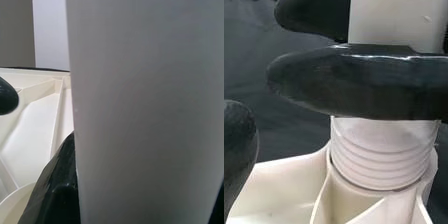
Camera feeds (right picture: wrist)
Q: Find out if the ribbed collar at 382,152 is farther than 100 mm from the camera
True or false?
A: True
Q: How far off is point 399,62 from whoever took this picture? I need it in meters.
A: Maybe 0.130 m.
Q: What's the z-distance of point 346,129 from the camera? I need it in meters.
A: Estimated at 0.178 m.
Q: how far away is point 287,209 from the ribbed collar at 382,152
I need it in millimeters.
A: Approximately 72 mm.
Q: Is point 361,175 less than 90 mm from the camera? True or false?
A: False
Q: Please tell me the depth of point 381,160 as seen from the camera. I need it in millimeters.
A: Maybe 179 mm.
